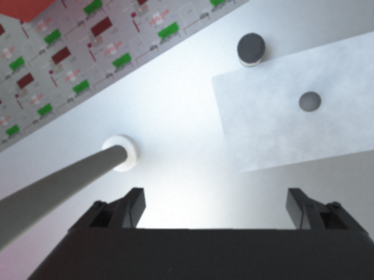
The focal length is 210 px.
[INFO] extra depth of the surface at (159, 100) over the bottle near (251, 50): 17 centimetres
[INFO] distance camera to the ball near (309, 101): 36 centimetres
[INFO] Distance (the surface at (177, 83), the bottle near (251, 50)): 19 centimetres
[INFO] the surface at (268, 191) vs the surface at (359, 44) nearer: the surface at (359, 44)
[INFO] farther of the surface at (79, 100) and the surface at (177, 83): the surface at (79, 100)
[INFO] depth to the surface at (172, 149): 51 centimetres
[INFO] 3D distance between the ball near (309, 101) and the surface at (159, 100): 32 centimetres
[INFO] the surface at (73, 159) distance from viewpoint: 59 centimetres
